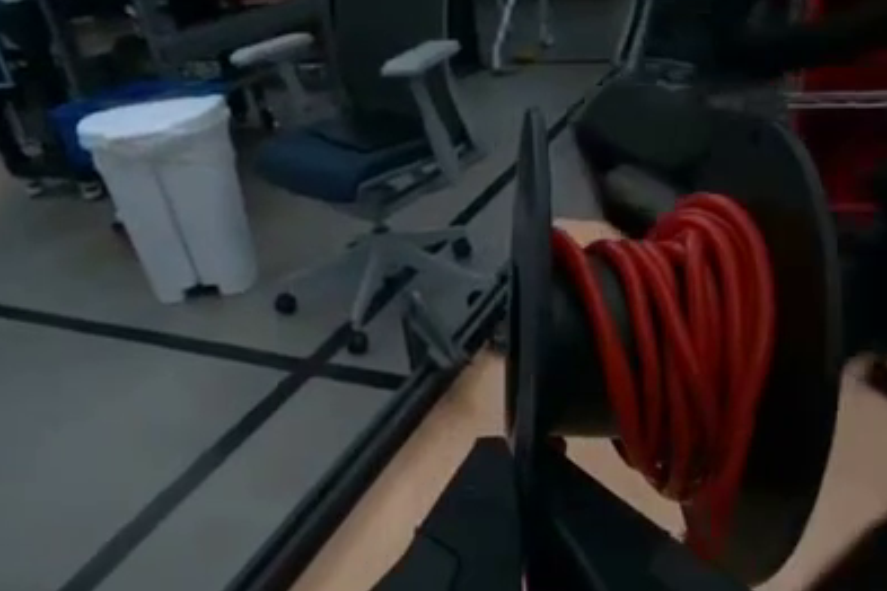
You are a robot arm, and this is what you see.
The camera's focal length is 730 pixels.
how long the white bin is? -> 25.1 inches.
